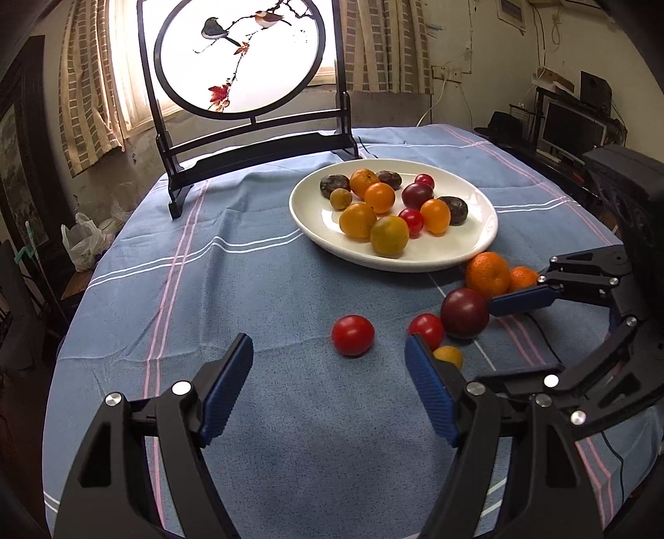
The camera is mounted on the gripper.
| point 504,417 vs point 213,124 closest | point 504,417 |
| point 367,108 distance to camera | 1.005 metres |
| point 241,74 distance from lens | 0.317 metres |
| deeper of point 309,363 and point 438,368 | point 309,363 |
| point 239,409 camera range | 0.152 metres |
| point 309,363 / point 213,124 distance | 1.124 metres |
